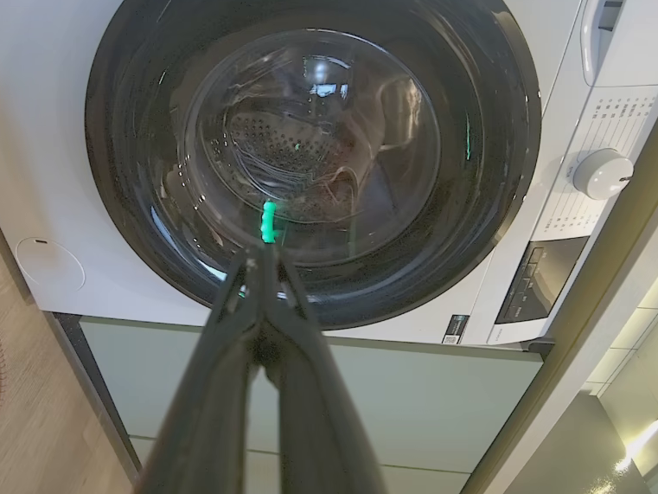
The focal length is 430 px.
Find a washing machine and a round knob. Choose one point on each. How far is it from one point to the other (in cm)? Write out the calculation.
Washing machine: pixel (380, 72), depth ≈ 42.6 cm
Round knob: pixel (603, 174), depth ≈ 42.2 cm
Difference across the image ≈ 25.0 cm
Depth difference = 42.6 − 42.2 = 0.4 cm
Straight-line distance = √(difference across the image² + depth difference²) = √(25.0² + 0.4²) = 25.0 cm
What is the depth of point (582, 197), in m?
0.46
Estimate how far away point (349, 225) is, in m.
0.53
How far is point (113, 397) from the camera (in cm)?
88.2
